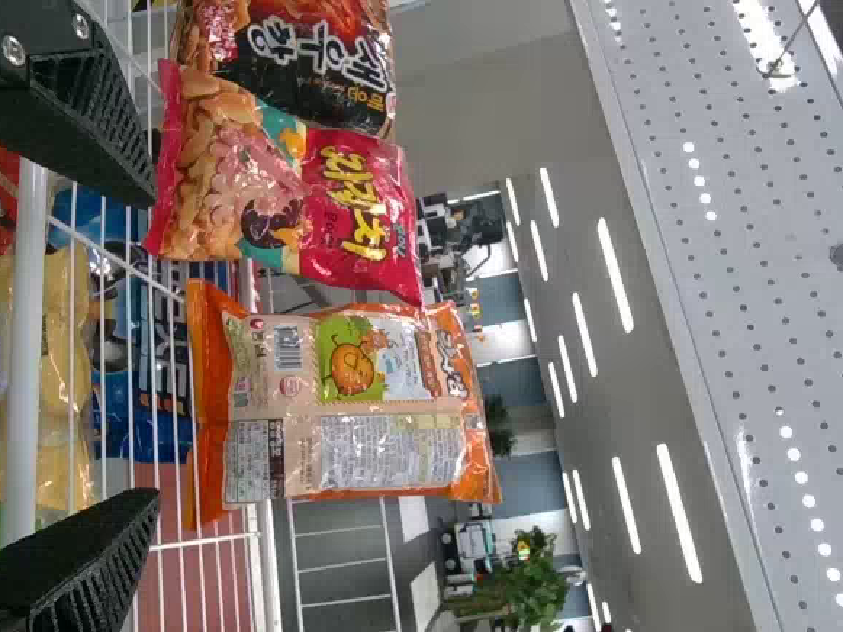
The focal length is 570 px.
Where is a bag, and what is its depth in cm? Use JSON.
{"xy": [351, 402], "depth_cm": 39.8}
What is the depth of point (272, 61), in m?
0.490
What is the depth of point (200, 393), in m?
0.392
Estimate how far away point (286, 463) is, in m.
0.374
